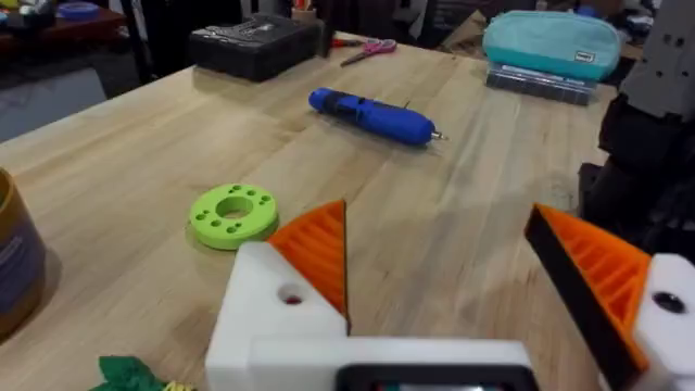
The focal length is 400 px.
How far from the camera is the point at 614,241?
169mm

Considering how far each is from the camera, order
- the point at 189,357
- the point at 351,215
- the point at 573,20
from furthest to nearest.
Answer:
1. the point at 573,20
2. the point at 351,215
3. the point at 189,357

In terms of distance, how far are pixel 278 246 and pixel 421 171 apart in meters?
0.39

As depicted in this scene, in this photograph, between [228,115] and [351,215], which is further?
[228,115]

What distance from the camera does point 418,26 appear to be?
169.3cm

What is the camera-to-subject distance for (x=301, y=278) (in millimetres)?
139

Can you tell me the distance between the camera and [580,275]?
16.0 centimetres

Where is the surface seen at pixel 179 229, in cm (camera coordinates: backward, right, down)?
(-40.7, -17.0, 3.1)

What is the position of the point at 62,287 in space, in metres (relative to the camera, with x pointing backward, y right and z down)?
(-0.343, -0.244, 0.076)

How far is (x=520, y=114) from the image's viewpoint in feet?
2.22

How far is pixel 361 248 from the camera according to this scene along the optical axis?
0.40 meters

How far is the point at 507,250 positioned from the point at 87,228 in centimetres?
43.1

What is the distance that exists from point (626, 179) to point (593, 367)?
0.18 m

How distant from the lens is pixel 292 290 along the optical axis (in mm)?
136

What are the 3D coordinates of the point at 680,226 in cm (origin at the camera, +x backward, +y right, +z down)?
(-36.2, 30.8, 2.5)

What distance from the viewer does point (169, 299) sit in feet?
1.11

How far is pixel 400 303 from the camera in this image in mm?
349

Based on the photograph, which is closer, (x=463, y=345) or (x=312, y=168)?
(x=463, y=345)

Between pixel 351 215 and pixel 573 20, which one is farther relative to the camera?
pixel 573 20

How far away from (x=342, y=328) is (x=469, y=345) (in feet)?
0.12

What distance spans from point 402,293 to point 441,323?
1.66 inches

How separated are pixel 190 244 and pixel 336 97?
0.33 m

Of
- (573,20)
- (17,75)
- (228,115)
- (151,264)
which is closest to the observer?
(151,264)
